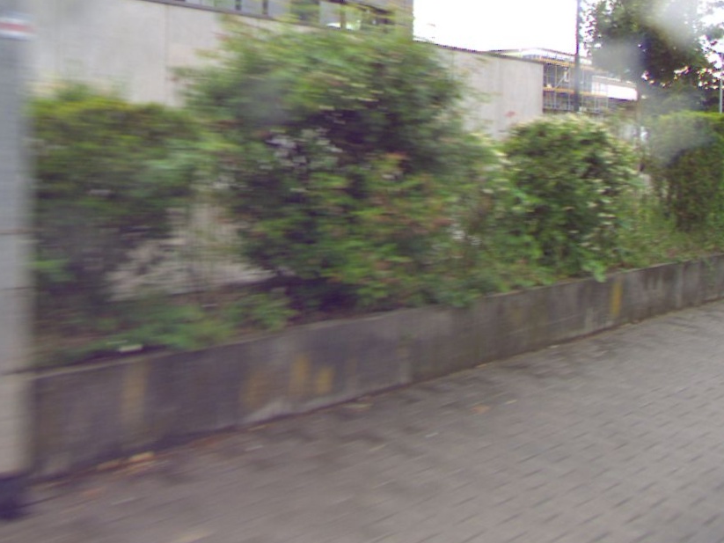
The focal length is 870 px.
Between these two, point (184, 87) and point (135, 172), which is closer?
point (135, 172)

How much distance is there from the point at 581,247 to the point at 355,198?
121 inches

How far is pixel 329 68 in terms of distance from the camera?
4.63m

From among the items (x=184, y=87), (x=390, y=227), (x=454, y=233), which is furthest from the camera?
(x=454, y=233)

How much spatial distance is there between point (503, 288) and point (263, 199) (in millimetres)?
2189

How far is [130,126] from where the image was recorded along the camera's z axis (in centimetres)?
381

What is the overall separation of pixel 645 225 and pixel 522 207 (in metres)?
2.31

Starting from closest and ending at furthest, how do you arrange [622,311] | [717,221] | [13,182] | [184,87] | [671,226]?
[13,182] < [184,87] < [622,311] < [671,226] < [717,221]

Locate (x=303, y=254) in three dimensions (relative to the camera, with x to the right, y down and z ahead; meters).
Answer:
(-0.31, -0.08, 4.64)

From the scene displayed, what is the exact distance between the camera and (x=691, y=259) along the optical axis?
904cm

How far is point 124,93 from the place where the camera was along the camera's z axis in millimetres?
3814

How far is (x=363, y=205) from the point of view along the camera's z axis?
491cm

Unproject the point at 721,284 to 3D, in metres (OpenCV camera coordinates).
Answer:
(3.42, 0.07, 9.57)

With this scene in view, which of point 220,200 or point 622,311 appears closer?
point 220,200

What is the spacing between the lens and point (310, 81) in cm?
450

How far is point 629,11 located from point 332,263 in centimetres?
1234

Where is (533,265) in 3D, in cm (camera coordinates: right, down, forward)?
(120, -6, 679)

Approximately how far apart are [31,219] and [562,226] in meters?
4.58

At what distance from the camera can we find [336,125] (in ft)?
16.3

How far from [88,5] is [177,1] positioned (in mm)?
1974

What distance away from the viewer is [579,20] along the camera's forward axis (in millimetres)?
16362

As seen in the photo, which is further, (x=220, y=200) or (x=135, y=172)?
(x=220, y=200)

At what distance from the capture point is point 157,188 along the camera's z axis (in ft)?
12.5
